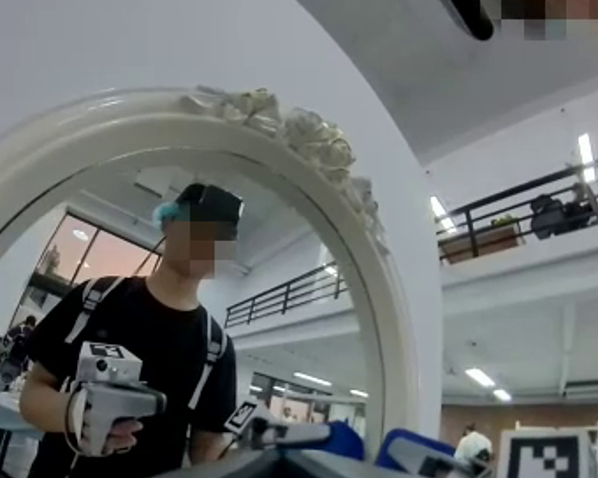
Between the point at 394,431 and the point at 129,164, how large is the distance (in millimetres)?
383

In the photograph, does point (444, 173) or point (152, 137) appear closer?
point (152, 137)

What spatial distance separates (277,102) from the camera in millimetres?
292

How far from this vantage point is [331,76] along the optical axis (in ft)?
2.054

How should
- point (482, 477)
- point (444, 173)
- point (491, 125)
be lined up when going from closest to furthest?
point (482, 477), point (491, 125), point (444, 173)

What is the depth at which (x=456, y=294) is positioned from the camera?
2.390 m

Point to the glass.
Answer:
[58, 399]

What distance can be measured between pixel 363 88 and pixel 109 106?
74.5cm

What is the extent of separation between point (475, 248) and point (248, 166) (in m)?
3.039

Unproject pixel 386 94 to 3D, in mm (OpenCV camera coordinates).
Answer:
(1260, -2168, 3868)

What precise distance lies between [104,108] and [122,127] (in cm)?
2.2

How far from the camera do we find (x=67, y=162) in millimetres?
160

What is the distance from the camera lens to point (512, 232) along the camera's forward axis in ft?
8.156

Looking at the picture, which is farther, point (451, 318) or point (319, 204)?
point (451, 318)

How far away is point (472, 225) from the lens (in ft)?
9.295

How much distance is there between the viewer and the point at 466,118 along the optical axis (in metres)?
3.455

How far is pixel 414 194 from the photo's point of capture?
2.372ft

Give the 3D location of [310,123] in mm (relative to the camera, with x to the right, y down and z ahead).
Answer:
(14, -135, 316)
